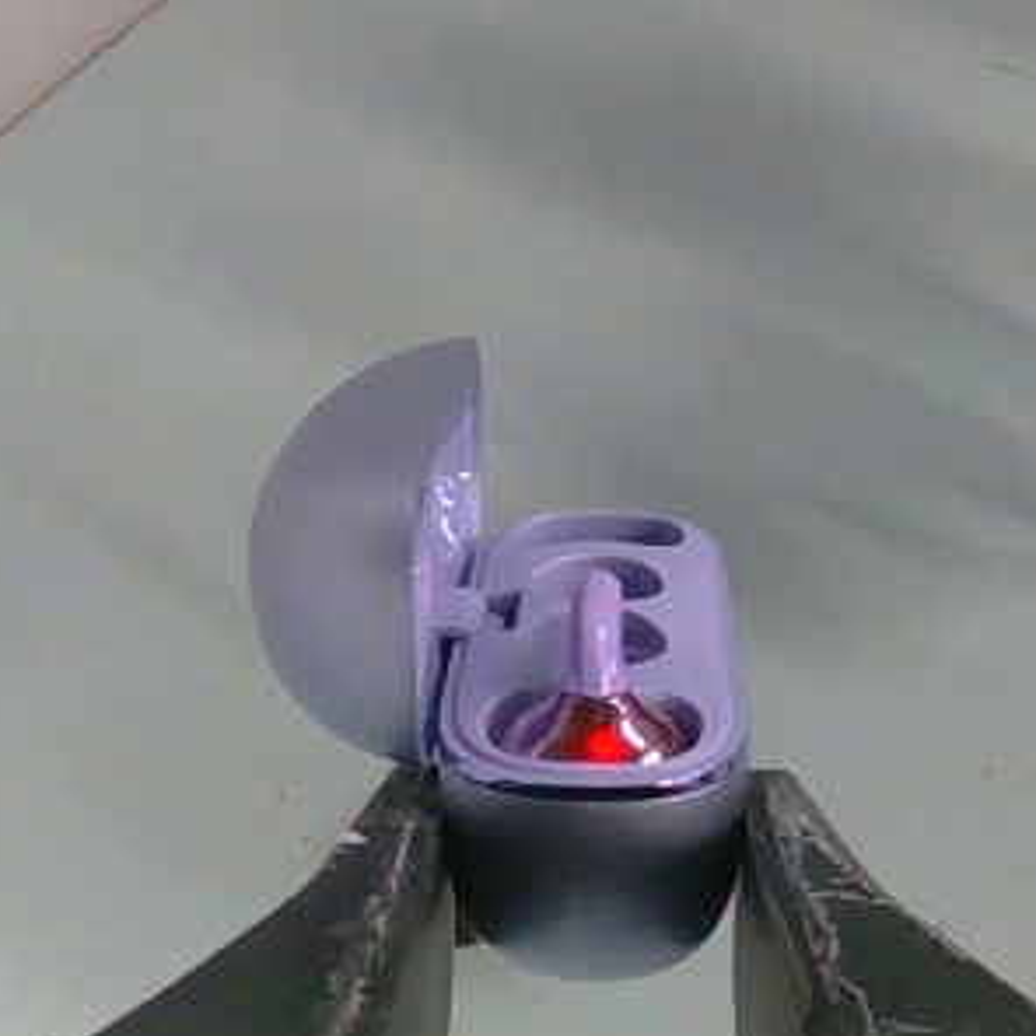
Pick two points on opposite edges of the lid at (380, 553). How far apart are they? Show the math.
Physical size: about 1.9 cm
Opposite edges: (250, 553), (467, 553)
Size in pixels = 467 - 250 = 217 px
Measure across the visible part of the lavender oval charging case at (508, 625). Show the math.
Physical size: about 5.7 cm
Opposite edges: (331, 397), (726, 906)
Size in pixels = sqrt((726 - 331)^2 + (906 - 397)^2) = 644 px
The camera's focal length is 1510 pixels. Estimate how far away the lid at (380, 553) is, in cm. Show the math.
Distance from the camera = focal length * physical size / size in pixels = 1510 * 1.9 / 217 = 13.2 cm
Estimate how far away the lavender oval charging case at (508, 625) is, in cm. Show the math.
Distance from the camera = focal length * physical size / size in pixels = 1510 * 5.7 / 644 = 13.4 cm
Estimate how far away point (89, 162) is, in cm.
57.6
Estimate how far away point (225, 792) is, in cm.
44.0
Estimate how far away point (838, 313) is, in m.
0.514
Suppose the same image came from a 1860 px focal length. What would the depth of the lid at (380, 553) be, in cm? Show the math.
Distance from the camera = focal length * physical size / size in pixels = 1860 * 1.9 / 217 = 16.3 cm
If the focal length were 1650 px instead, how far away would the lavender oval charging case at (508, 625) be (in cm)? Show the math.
Distance from the camera = focal length * physical size / size in pixels = 1650 * 5.7 / 644 = 14.6 cm
